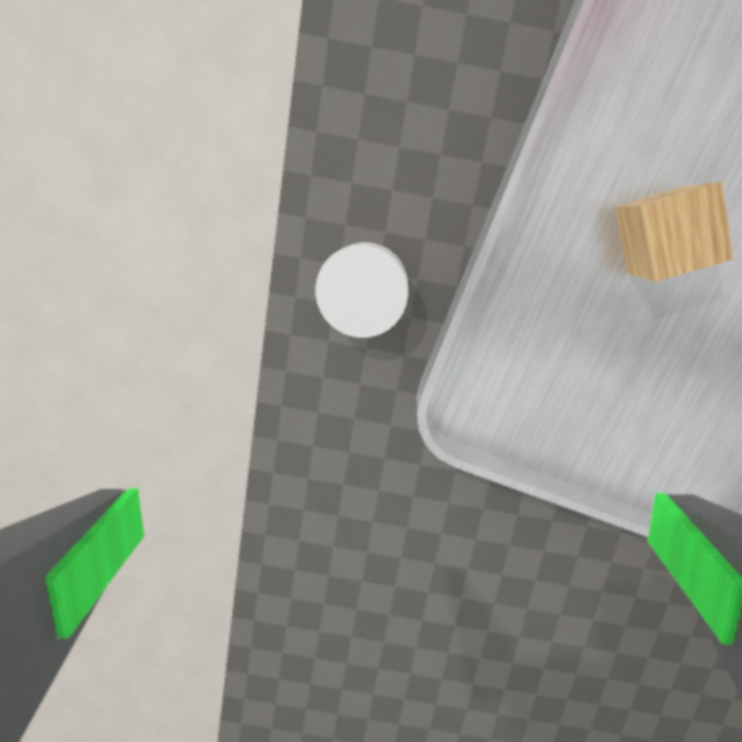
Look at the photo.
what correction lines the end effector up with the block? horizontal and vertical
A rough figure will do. 13 cm right, 5 cm up
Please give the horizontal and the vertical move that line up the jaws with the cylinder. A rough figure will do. 2 cm left, 2 cm up
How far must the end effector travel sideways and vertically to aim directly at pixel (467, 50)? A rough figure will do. 3 cm right, 13 cm up
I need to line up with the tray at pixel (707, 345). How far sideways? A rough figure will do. 17 cm right
